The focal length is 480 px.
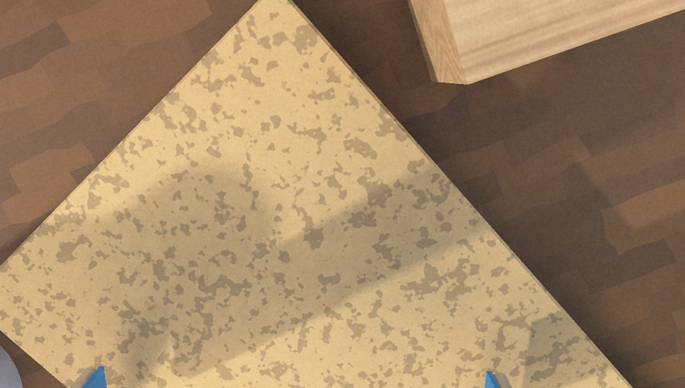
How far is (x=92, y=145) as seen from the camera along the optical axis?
0.486 ft

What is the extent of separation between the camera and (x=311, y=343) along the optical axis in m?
0.14

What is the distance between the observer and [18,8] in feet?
0.46

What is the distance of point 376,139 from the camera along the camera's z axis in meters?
0.12

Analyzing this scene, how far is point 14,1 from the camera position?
0.455ft

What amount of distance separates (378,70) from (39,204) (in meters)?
0.12

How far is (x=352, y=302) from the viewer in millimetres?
133

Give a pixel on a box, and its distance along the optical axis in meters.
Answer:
(282, 246), 0.130 meters

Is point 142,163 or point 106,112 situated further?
point 106,112

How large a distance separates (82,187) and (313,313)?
0.234ft

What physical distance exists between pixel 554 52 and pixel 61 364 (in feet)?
0.51

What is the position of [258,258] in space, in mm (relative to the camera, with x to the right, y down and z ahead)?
(-23, 18, 131)

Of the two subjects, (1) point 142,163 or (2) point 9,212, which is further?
(2) point 9,212

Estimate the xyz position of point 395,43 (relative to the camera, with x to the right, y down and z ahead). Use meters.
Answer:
(0.015, -0.044, 0.138)

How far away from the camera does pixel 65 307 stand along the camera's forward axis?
0.14 m

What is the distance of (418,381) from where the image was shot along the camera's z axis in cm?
13.9

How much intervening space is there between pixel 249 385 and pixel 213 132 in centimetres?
7.5
